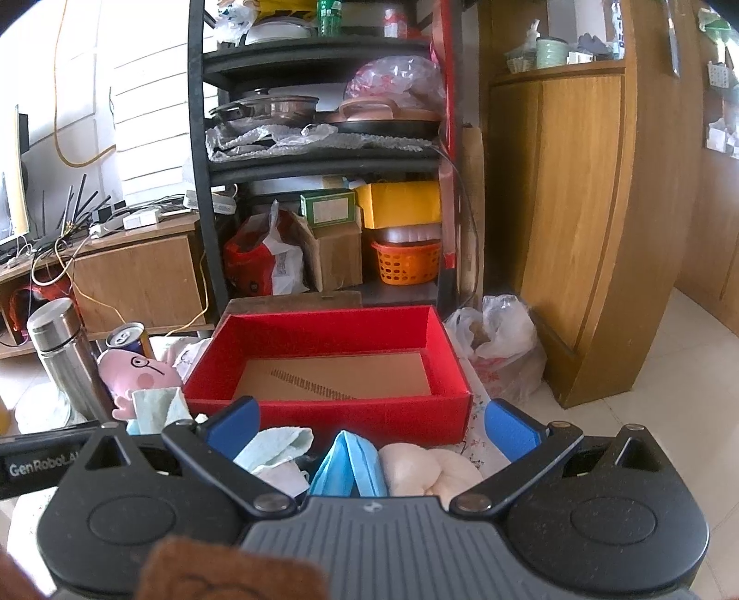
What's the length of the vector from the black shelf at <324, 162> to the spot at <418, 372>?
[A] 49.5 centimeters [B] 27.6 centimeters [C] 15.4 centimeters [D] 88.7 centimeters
[A]
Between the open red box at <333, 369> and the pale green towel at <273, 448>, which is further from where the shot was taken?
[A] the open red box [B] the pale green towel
[A]
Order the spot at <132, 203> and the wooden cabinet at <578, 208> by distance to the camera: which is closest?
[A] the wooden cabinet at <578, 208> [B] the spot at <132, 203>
[A]
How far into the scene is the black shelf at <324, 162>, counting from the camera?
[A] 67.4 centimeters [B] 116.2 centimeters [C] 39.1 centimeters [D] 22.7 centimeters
[A]
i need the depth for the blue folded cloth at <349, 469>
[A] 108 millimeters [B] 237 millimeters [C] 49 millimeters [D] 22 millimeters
[B]
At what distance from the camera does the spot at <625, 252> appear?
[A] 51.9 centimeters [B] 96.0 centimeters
[A]
